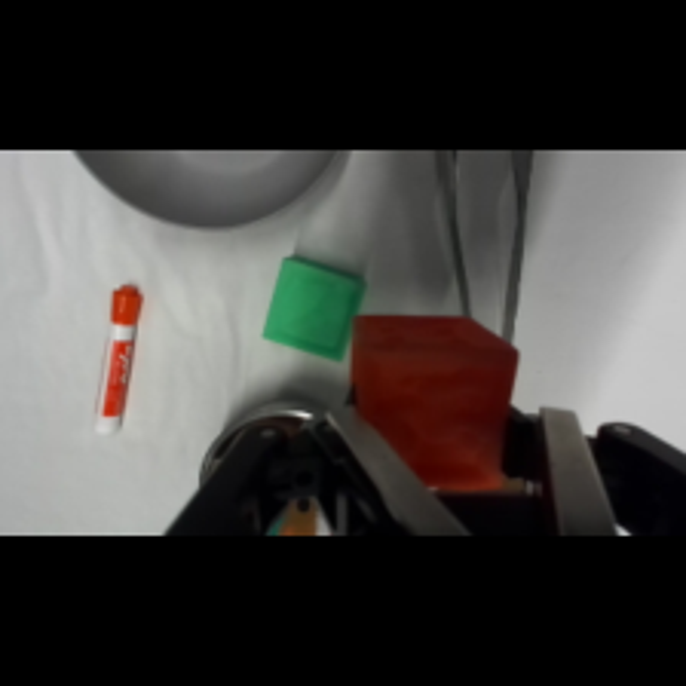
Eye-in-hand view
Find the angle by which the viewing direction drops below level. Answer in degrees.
77
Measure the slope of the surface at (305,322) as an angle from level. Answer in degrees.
1
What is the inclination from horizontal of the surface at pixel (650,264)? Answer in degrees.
0
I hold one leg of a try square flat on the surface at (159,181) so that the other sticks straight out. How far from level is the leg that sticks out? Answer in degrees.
27
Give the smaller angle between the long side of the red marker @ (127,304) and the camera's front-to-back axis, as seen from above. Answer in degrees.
12
